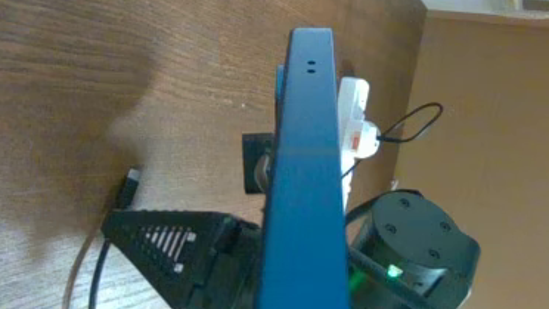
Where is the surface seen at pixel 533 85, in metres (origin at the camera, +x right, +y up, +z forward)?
(0.504, 0.135, 0.904)

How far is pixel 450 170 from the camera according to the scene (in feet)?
3.193

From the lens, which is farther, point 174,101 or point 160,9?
point 174,101

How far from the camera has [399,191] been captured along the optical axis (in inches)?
11.25

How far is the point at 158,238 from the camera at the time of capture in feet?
1.041

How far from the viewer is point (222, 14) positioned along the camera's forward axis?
16.46 inches

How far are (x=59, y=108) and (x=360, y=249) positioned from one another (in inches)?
7.76

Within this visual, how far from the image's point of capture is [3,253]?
0.931ft

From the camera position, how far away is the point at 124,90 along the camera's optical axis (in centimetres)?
34.2

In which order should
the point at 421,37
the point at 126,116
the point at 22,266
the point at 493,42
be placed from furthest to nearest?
the point at 421,37
the point at 493,42
the point at 126,116
the point at 22,266

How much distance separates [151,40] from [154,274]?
0.163 metres

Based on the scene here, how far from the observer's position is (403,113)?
1.001 meters

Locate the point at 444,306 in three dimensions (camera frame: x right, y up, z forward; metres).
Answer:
(0.094, -0.084, 0.251)

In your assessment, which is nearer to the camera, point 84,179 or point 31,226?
point 31,226

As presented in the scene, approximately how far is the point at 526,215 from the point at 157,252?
80.7 centimetres

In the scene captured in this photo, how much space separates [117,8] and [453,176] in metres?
0.813

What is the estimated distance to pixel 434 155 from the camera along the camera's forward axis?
3.264 ft
